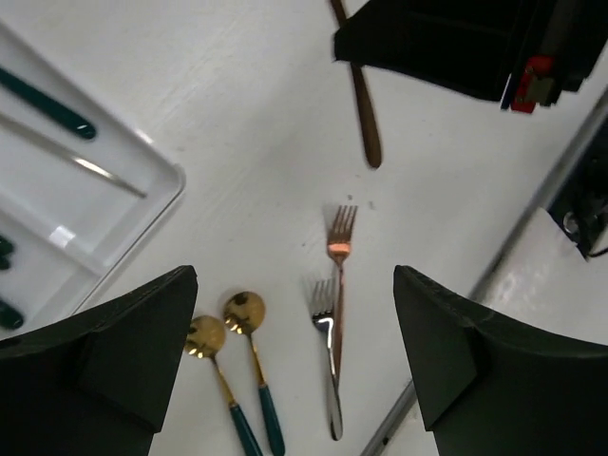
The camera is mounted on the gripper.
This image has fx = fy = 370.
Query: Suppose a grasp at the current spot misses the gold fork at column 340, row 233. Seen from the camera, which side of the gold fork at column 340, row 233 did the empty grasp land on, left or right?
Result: left
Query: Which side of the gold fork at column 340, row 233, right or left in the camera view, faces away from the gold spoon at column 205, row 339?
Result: right
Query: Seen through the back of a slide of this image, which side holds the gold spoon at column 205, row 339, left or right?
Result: right
